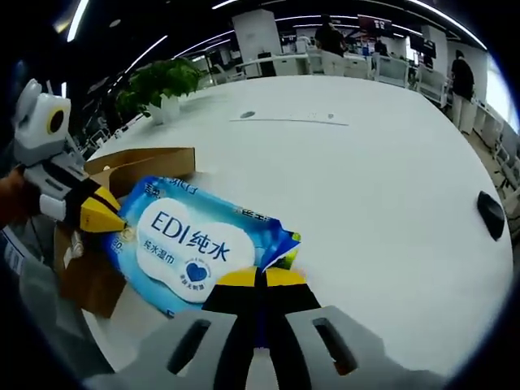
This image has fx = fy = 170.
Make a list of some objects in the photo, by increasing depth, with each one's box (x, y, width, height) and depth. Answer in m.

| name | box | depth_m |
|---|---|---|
| green potted plant | [116, 58, 87, 66] | 0.470 |
| white office chair | [321, 50, 25, 26] | 1.767 |
| white office chair | [307, 48, 16, 27] | 2.025 |

